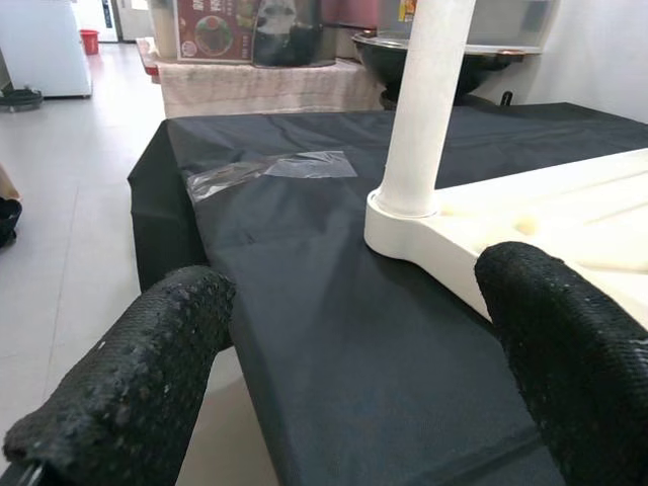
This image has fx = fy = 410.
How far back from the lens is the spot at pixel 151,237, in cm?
66.1
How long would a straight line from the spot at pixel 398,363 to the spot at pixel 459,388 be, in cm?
3.2
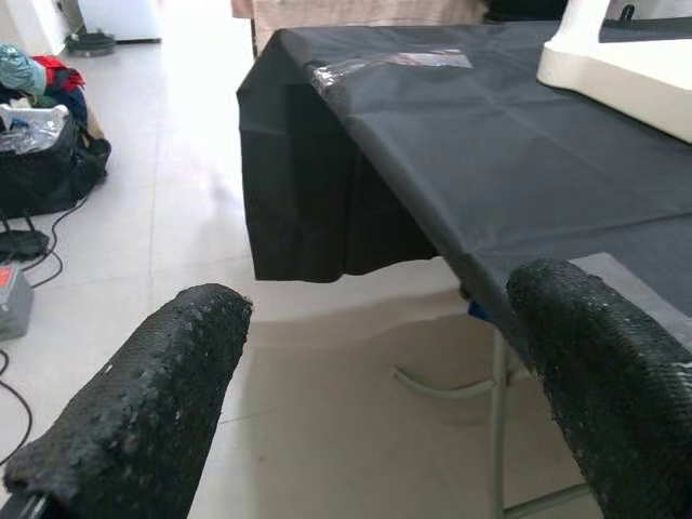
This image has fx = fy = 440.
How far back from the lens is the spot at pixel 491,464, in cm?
68.1
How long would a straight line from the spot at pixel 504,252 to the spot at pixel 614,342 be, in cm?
16.2
